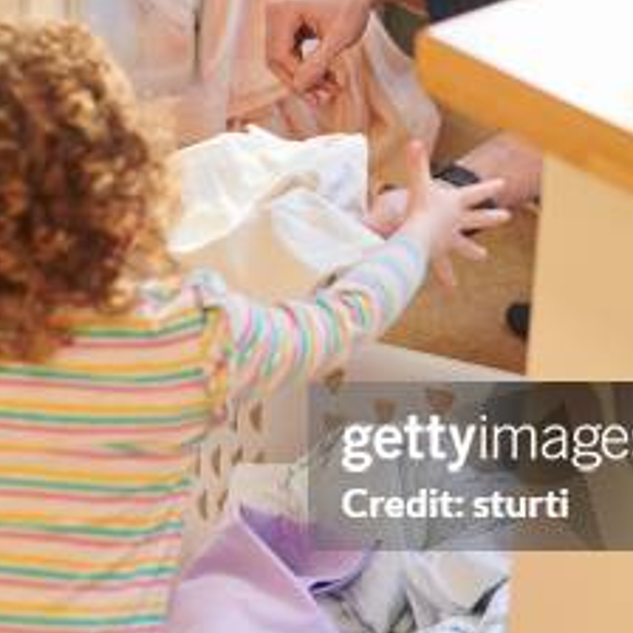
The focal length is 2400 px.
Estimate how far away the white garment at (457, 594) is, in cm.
230.1
